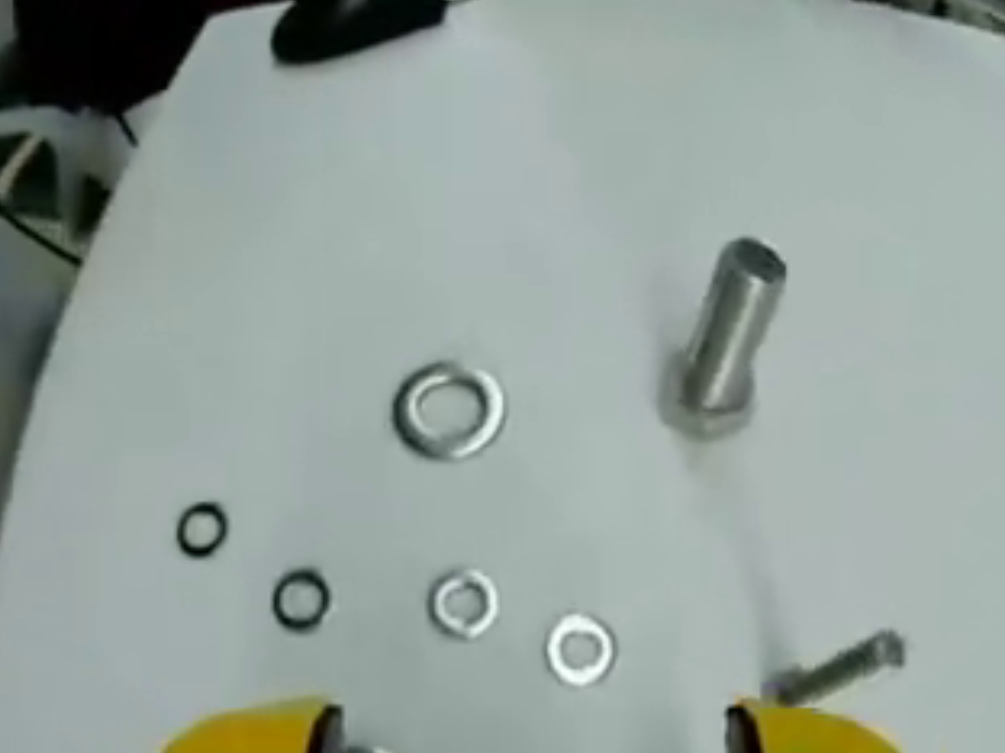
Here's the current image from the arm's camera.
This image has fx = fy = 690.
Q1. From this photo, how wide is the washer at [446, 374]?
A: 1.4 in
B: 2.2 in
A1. A: 1.4 in

